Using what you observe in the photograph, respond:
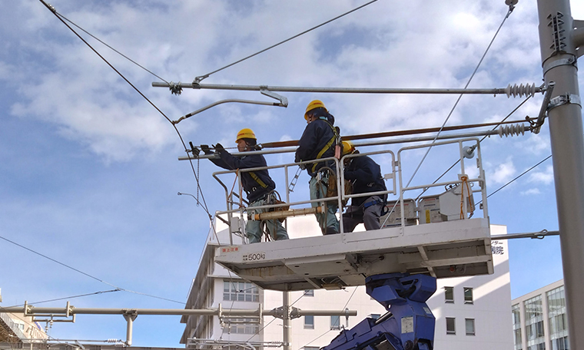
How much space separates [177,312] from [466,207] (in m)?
14.7

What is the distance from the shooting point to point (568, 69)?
962 cm

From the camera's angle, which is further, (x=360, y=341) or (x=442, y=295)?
(x=442, y=295)

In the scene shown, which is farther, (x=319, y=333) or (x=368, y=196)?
(x=319, y=333)

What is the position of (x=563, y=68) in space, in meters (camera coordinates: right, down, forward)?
(4.00, -1.57, 9.64)

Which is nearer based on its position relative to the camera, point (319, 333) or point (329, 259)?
point (329, 259)

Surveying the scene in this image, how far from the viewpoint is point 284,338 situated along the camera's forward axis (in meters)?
20.8

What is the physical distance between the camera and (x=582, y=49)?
977cm

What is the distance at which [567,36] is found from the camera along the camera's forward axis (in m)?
9.68

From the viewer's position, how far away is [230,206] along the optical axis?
11219 mm

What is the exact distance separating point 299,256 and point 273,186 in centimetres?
190

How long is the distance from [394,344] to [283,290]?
2667 mm

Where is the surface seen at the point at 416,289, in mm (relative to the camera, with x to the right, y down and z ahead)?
(1855, 1707, 9727)

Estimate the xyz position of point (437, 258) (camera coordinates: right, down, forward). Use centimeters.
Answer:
(217, 124, 975)

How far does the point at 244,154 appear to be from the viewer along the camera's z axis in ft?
37.1

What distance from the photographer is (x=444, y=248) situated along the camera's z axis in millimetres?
9680

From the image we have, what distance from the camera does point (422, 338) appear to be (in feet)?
30.7

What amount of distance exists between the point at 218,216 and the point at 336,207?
2.11m

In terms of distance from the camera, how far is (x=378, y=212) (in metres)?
10.6

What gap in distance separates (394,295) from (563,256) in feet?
7.97

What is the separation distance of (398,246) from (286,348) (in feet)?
38.7
